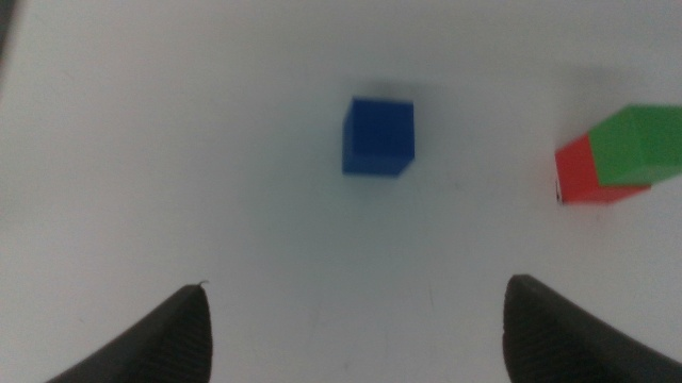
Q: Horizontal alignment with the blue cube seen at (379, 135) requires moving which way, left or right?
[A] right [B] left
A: A
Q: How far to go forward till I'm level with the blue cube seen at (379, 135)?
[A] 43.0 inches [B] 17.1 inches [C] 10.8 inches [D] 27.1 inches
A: C
